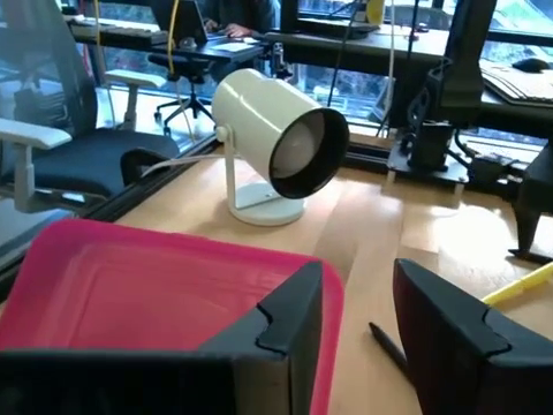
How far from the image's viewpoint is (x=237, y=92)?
17.42 inches

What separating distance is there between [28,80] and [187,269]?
1441 millimetres

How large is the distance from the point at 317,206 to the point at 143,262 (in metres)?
0.29

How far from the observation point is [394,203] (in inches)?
20.60

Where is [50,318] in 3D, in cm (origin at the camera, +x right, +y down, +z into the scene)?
(-14.7, 7.3, 25.7)

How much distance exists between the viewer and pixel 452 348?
0.06m

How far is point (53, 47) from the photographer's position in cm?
146.6

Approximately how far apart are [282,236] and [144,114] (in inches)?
122.79

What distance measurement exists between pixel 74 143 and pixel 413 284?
1.67 meters

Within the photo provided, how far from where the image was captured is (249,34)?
2148mm

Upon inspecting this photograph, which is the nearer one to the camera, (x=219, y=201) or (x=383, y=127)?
(x=219, y=201)

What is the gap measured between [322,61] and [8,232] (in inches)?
68.13

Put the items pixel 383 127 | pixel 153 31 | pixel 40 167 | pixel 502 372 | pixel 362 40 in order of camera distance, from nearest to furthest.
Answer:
pixel 502 372 < pixel 383 127 < pixel 362 40 < pixel 40 167 < pixel 153 31

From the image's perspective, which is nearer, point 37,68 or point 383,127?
point 383,127

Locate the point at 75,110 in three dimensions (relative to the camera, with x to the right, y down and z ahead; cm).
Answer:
(-79.7, -38.9, 156.6)

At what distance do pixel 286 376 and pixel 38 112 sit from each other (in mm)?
1634

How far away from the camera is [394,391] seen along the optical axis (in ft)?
0.91

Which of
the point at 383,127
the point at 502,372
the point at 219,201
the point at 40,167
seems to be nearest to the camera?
the point at 502,372

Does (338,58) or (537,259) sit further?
(338,58)

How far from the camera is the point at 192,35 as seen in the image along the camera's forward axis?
183.0 cm

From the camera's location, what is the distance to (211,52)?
176.0 centimetres

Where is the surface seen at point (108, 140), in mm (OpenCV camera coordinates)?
(-670, -272, 1571)

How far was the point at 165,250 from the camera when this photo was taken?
27.6 centimetres
